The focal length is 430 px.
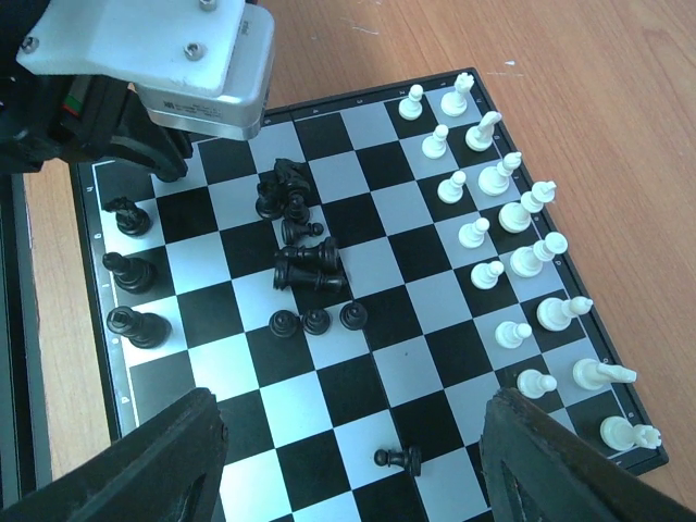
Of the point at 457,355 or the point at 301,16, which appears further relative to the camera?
the point at 301,16

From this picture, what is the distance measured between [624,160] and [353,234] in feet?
0.720

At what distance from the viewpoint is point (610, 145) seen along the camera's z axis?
0.319 metres

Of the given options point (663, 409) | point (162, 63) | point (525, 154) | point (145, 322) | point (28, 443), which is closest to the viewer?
point (162, 63)

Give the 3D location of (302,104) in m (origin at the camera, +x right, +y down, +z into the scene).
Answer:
(-0.031, -0.105, 0.287)

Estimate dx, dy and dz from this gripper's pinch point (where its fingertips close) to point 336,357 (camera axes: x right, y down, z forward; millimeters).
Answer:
(-8, 20, 141)

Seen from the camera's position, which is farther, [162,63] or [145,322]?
[145,322]

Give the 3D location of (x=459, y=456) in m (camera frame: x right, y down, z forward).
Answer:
(0.059, 0.104, 0.226)

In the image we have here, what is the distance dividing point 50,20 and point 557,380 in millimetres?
280

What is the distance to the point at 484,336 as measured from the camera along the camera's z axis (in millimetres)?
247

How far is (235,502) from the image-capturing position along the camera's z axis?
210 mm

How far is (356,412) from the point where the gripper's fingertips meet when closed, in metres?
0.141

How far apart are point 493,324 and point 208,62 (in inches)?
7.92

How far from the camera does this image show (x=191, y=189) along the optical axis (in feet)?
0.852

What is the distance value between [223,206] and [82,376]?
0.124m

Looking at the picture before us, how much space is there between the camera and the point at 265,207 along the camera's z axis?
254 mm

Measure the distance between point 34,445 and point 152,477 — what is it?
23.7 centimetres

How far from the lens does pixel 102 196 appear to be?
25.3 centimetres

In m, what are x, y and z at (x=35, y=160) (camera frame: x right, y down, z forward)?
(-0.109, -0.035, 0.147)

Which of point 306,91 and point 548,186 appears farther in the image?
point 306,91

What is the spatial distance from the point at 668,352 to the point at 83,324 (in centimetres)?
36.1

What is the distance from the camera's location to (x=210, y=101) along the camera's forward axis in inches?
5.22

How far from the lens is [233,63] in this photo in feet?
0.437

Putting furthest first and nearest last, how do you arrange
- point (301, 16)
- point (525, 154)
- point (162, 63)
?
point (301, 16), point (525, 154), point (162, 63)

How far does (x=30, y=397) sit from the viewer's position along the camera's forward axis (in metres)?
0.234

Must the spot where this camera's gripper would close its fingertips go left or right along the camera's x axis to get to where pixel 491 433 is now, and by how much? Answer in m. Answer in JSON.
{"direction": "right", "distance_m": 0.029}

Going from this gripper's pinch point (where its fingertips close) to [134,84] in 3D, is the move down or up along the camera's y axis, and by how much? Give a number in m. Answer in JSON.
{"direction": "up", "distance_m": 0.089}
